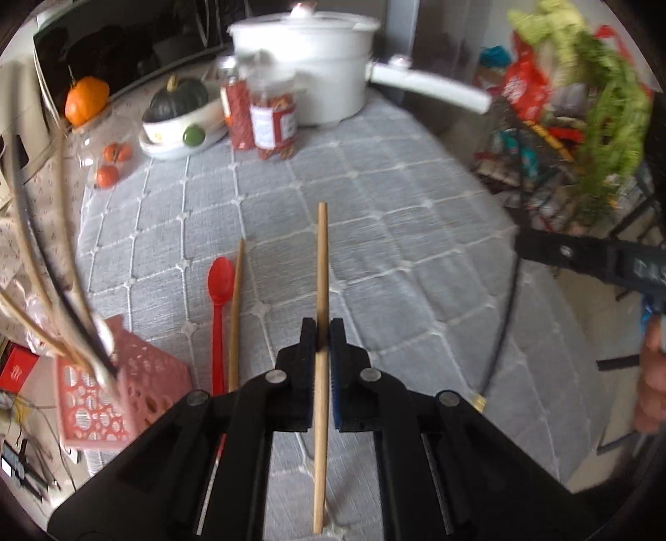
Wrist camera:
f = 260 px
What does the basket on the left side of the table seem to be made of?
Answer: It seems to be made of plastic.
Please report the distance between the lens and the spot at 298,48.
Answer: around 23.9 cm
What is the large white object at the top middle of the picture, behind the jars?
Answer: A lidded pot with a long handle
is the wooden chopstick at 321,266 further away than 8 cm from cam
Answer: yes
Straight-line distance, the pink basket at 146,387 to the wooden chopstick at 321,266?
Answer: around 12.8 cm
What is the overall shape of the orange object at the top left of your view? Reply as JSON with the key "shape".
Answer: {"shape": "round"}
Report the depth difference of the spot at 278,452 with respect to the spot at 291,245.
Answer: around -9.9 cm
